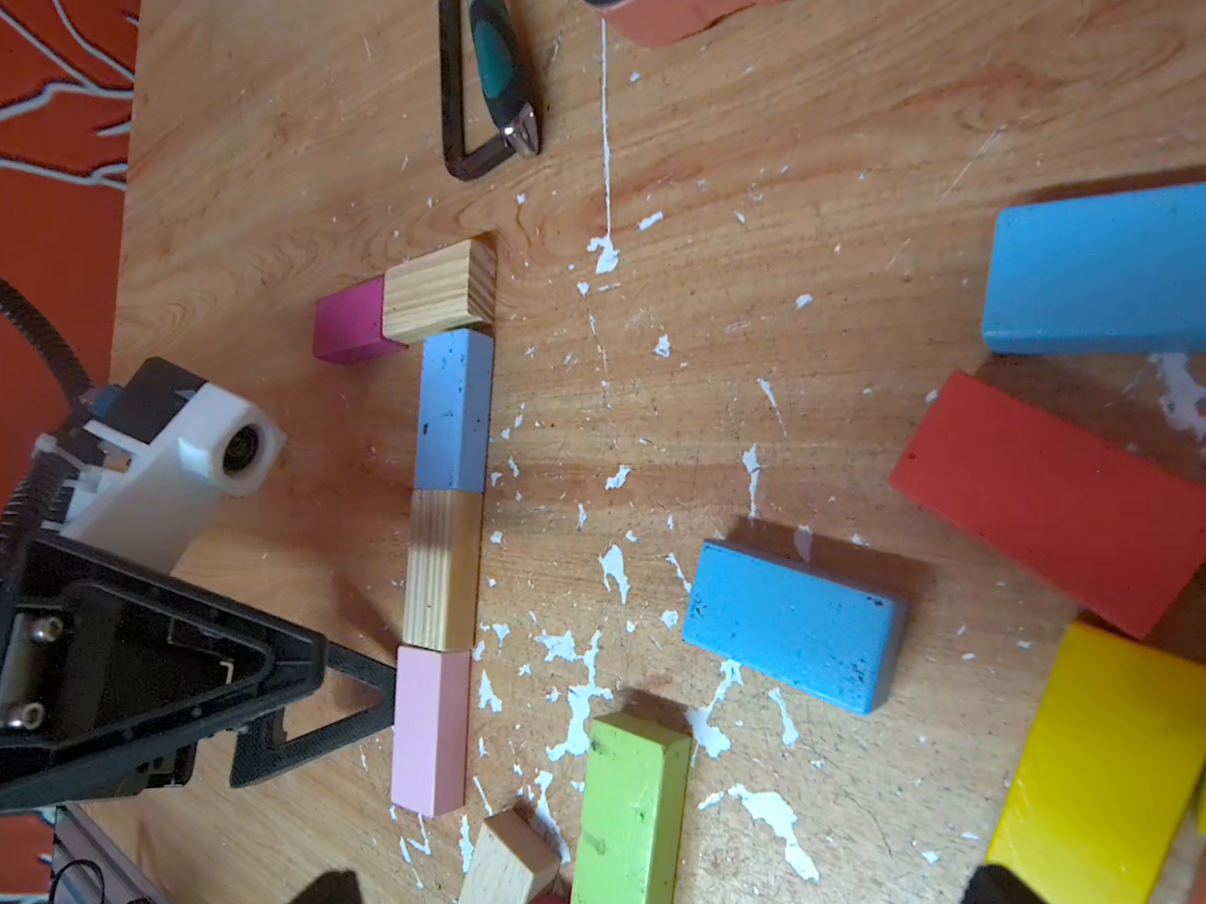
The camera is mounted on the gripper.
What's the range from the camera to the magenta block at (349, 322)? about 12.3 in
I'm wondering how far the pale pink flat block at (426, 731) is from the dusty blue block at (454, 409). about 4.7 in
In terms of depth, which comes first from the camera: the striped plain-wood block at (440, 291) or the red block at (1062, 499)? the red block
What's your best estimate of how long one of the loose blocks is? about 2.3 in
